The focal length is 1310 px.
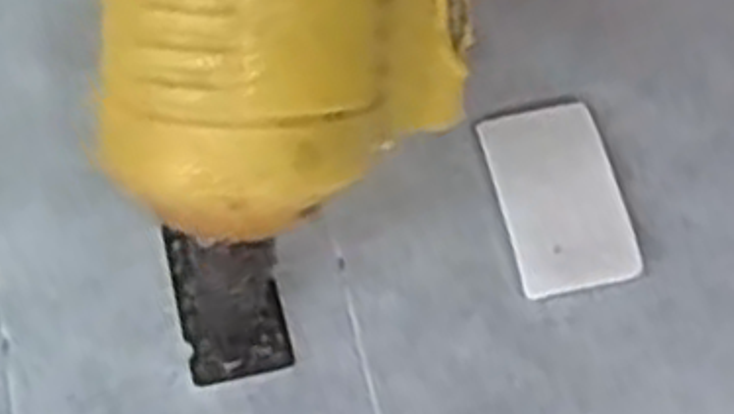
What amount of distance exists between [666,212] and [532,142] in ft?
0.08

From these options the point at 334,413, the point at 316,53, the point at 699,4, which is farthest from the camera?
the point at 699,4

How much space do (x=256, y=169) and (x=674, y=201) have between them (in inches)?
2.99

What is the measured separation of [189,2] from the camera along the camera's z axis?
163 mm

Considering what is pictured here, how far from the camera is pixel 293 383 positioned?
200mm

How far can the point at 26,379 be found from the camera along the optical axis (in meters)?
0.20

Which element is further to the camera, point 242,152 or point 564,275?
point 564,275

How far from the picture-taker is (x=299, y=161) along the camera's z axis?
0.17 meters

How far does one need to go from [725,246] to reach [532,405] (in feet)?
0.13

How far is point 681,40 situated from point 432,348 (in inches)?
2.78

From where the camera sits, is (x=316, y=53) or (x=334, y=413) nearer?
(x=316, y=53)

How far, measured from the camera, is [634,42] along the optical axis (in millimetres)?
227

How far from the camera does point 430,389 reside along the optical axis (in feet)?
0.65

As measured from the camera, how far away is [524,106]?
22.0cm

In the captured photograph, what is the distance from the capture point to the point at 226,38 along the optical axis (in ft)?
0.54

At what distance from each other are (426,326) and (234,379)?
0.03 m

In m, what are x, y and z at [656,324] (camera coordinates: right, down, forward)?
(0.044, 0.018, 0.203)

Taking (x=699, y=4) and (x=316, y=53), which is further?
(x=699, y=4)

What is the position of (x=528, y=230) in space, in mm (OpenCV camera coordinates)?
(25, 4, 207)

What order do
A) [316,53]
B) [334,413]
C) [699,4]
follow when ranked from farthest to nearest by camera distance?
[699,4]
[334,413]
[316,53]

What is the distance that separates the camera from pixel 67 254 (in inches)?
8.23

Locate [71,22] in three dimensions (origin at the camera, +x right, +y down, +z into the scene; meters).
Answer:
(-0.052, -0.033, 0.229)
